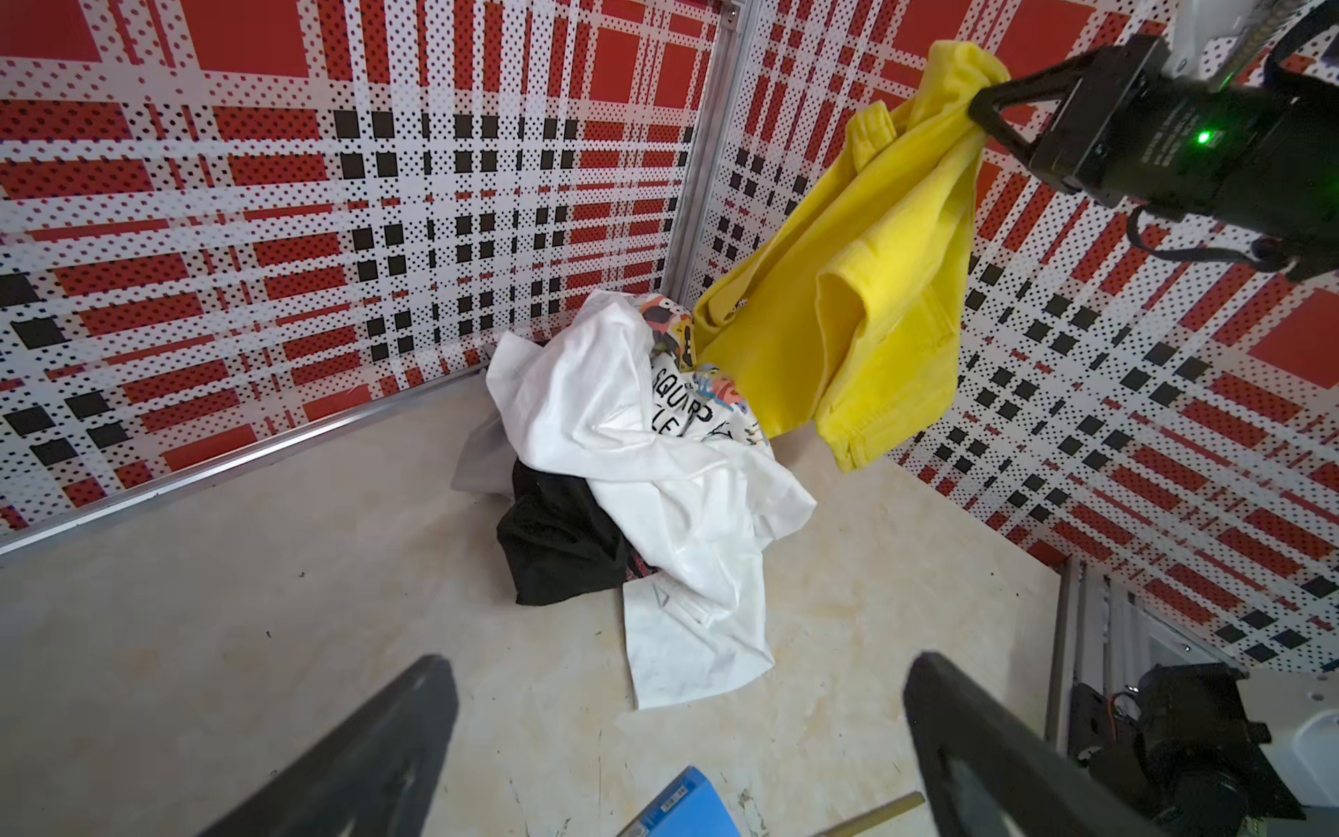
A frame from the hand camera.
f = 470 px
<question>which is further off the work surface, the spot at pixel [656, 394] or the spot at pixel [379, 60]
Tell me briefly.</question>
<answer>The spot at pixel [379, 60] is higher.</answer>
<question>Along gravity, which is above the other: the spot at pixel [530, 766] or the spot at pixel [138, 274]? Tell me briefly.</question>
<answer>The spot at pixel [138, 274] is higher.</answer>
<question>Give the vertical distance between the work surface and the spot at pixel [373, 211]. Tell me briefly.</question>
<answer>Its height is 19.3 centimeters.</answer>
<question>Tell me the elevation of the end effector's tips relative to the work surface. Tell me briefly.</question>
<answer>I'd estimate 31.9 centimeters.</answer>
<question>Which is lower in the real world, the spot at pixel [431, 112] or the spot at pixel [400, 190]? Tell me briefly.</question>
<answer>It's the spot at pixel [400, 190].</answer>
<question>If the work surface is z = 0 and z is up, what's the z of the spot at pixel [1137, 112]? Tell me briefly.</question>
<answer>It's 43.1 centimeters up.</answer>
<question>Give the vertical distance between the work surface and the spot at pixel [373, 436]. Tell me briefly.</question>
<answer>It's 0.0 centimeters up.</answer>
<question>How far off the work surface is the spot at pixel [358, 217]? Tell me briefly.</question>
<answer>It's 19.0 centimeters up.</answer>
